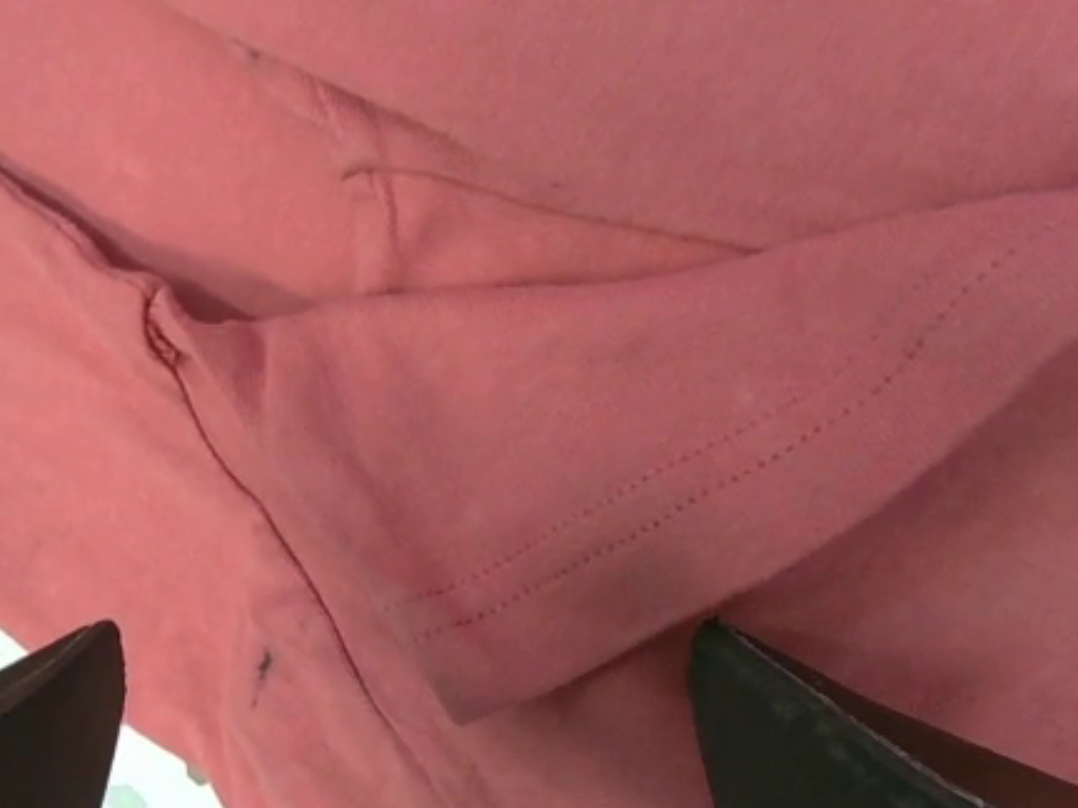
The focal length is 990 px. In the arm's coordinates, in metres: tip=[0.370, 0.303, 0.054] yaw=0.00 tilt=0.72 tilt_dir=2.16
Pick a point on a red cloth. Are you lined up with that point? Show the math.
Red cloth: pixel (547, 293)
Spot straight below the gripper: (448, 614)
Gap right in the picture ≈ 0.011 m
Gap up in the picture ≈ 0.052 m
Picture right, in the arm's axes = (cos(yaw), sin(yaw)) = (cos(0.00), sin(0.00)) = (1.000, 0.000)
Picture up, in the arm's axes = (-sin(yaw), cos(yaw)) = (0.000, 1.000)
Move = gap right × picture right + gap up × picture up = 0.011 × (1.000, 0.000) + 0.052 × (0.000, 1.000) = (0.011, 0.052) m
New position = tip + move = (0.370, 0.303) + (0.011, 0.052) = (0.381, 0.355) m
Distance to move = √(0.011² + 0.052²) = 0.053 m
Lined up (within 0.02 m)? 0.053 ≥ 0.02, so no
